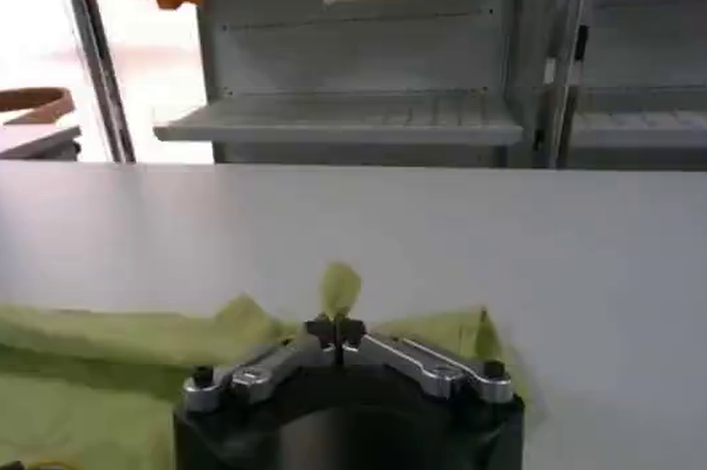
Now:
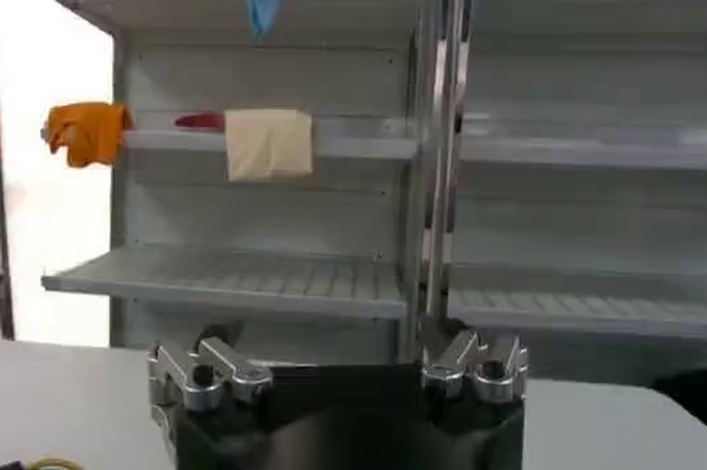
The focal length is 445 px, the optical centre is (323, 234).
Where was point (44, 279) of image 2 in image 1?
[156, 130]
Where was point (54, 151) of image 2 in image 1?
out of view
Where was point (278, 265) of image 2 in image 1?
[376, 103]
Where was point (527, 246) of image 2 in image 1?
[669, 60]
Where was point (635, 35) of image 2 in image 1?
out of view
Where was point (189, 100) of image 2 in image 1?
out of view
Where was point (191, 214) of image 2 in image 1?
[282, 58]
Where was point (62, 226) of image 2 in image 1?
[158, 88]
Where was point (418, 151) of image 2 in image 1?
out of view
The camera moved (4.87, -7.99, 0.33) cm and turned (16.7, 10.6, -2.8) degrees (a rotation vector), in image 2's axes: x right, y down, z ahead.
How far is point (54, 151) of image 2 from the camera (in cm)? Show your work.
Match in image 1: out of view, so can't triangulate
Depth ≈ 104.6 cm
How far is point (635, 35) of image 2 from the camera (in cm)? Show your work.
Match in image 1: out of view, so can't triangulate
Depth ≈ 117.6 cm
